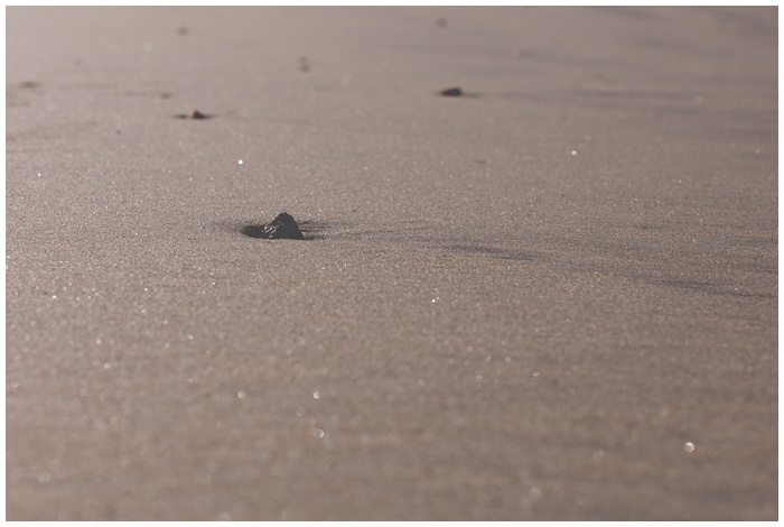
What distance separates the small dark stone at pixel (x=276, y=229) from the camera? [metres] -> 0.776 m
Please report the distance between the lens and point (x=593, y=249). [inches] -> 30.3 in
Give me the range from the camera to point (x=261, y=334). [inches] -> 25.7 in
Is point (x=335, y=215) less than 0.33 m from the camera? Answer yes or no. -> no
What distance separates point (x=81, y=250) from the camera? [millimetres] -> 745 mm
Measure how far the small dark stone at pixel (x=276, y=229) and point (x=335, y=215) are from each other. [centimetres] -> 5.3 cm
